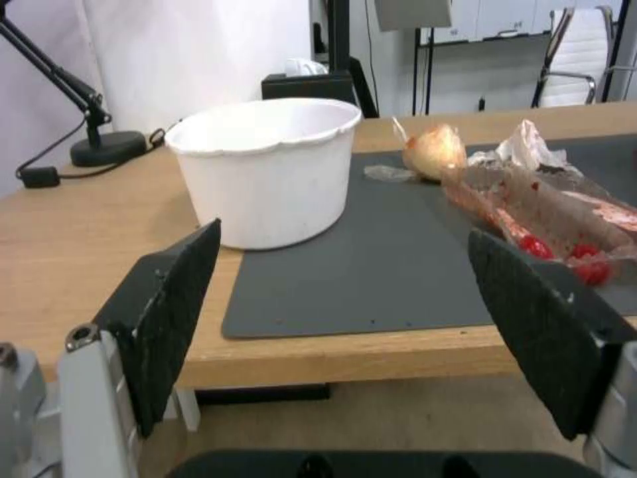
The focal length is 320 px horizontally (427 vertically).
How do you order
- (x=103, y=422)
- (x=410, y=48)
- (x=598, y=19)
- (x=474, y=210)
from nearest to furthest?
(x=103, y=422) → (x=474, y=210) → (x=598, y=19) → (x=410, y=48)

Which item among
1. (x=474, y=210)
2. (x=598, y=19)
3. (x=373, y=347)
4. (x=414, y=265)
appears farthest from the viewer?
(x=598, y=19)

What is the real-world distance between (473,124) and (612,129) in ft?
0.824

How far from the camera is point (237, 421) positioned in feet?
3.817

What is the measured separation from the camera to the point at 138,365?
77mm

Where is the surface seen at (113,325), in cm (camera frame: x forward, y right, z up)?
(7.7, -4.9, -1.5)

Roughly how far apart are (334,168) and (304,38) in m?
0.543

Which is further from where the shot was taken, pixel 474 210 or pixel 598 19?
pixel 598 19

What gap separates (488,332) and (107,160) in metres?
0.703

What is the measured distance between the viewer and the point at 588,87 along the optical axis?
6.432 ft

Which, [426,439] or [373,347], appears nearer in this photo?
[373,347]

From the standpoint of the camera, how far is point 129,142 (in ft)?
2.206

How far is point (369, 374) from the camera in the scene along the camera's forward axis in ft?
0.851

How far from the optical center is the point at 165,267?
93mm

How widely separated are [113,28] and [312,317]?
820mm

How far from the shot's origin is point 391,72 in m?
2.824

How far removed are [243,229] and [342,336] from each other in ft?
0.477

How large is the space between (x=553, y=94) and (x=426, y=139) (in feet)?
7.283

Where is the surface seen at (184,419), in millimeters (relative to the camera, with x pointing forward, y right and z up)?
(1169, -486, -492)

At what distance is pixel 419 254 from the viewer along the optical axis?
0.337m

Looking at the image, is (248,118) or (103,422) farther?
(248,118)

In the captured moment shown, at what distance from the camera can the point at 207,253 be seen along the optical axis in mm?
116

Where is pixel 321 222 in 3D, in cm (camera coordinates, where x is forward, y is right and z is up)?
(36.0, 0.5, 1.5)
